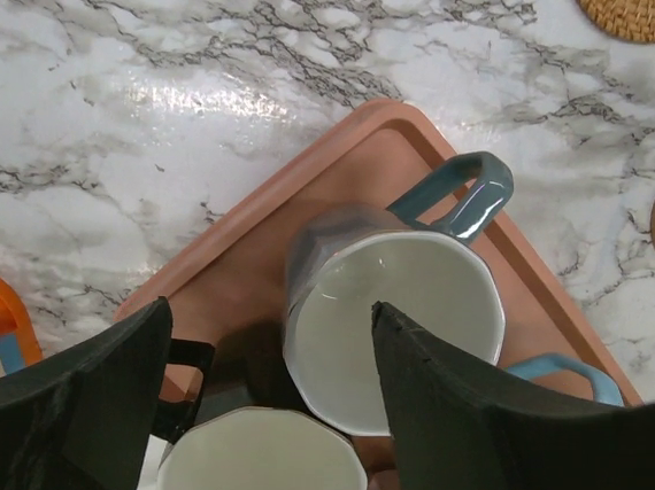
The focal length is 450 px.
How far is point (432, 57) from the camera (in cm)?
26.3
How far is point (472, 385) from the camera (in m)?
0.079
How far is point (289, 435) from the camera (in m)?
0.170
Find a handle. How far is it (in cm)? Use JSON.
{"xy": [492, 187], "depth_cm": 16.6}
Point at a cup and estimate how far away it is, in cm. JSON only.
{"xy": [257, 465], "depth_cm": 17.5}
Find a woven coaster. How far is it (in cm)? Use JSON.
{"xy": [617, 0], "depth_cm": 25.6}
